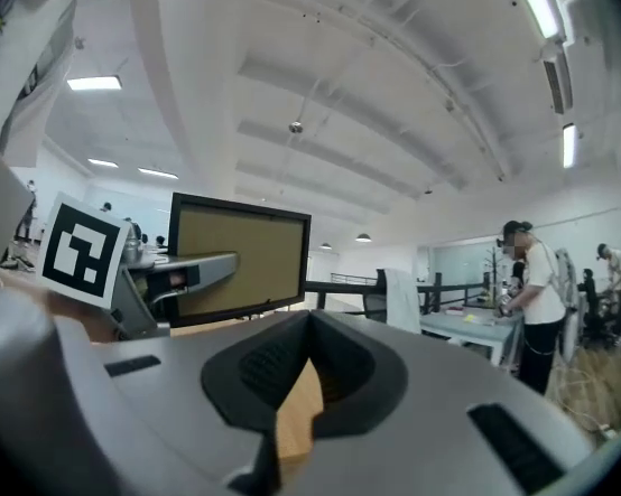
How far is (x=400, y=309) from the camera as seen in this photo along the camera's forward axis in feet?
3.567

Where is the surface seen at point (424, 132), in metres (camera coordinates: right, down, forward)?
(1.962, -1.920, 2.170)

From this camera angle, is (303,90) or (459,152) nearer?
(303,90)

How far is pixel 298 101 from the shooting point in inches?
80.31

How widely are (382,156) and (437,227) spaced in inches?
100.64

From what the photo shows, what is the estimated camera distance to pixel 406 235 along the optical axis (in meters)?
4.807

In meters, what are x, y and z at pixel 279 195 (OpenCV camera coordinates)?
(-1.013, -1.716, 5.306)

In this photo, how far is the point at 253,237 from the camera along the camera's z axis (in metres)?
0.229

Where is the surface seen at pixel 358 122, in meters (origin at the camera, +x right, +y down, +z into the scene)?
(0.741, -1.911, 2.136)

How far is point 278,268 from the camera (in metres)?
0.267

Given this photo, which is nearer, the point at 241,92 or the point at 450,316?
the point at 450,316

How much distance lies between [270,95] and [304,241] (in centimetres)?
289.1

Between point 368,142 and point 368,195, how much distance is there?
7.247 feet

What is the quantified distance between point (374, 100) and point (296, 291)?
2.816 metres

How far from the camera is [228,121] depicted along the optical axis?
86.10 inches

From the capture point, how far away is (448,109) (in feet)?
4.630

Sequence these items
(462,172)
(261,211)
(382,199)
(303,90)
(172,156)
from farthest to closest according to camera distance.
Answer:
(382,199) → (172,156) → (462,172) → (303,90) → (261,211)

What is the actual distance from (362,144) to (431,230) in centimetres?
308.2

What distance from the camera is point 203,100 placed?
115.0cm

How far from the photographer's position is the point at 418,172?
332.6cm

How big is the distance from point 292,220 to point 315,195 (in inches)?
202.37

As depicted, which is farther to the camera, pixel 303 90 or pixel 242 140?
pixel 242 140

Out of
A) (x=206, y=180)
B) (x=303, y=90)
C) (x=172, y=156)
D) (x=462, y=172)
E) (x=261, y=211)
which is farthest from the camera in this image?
(x=172, y=156)
